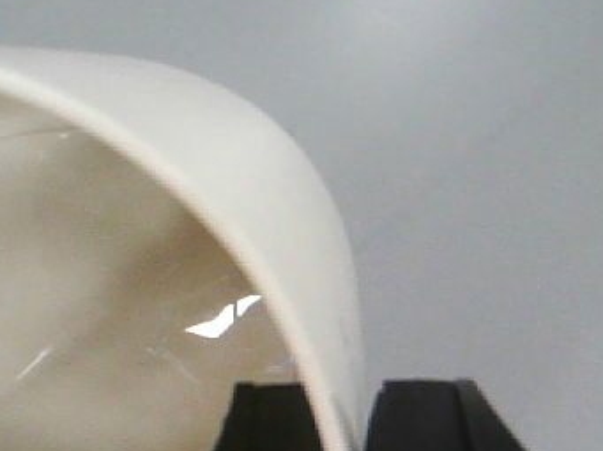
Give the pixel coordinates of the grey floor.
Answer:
(584,76)

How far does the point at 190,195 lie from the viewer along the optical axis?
8.8cm

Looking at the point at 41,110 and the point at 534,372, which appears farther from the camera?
the point at 534,372

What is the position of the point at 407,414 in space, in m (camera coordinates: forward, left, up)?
(0.101, -0.012, -0.022)

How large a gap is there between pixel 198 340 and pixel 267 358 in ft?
0.052

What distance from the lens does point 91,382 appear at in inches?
7.55

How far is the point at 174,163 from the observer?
9.1 centimetres

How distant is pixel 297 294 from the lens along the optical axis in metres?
0.097

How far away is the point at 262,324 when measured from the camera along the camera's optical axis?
0.178 meters

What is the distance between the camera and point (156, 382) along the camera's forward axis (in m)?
0.188

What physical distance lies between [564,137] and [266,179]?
1.297 meters

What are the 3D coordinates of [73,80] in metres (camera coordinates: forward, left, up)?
(0.102, 0.026, 0.017)

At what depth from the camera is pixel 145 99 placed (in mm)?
109

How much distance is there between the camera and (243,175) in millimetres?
111

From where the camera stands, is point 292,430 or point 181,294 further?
point 181,294

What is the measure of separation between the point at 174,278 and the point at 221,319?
0.043 ft

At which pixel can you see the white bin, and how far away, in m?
(53,289), 0.190 m

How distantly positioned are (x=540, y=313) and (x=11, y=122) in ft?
3.649

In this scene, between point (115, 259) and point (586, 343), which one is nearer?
point (115, 259)
